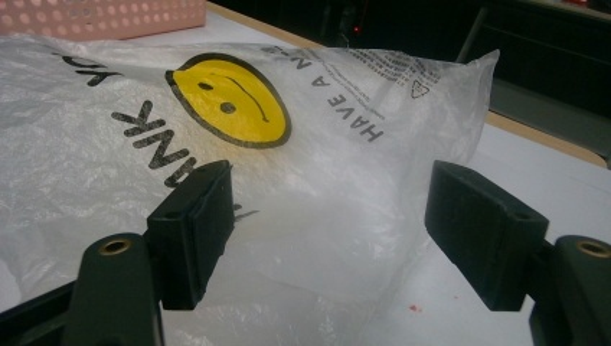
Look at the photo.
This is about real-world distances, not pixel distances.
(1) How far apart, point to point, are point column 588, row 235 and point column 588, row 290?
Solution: 26.9 cm
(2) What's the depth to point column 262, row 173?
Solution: 24.5 cm
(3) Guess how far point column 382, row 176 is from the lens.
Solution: 26.7 cm
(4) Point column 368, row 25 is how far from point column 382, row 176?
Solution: 194.9 cm
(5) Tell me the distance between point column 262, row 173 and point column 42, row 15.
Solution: 31.4 cm
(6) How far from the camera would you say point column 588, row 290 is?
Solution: 5.2 cm
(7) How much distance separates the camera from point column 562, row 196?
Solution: 28.4 cm
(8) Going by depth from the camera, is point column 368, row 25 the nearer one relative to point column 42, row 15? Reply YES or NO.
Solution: NO
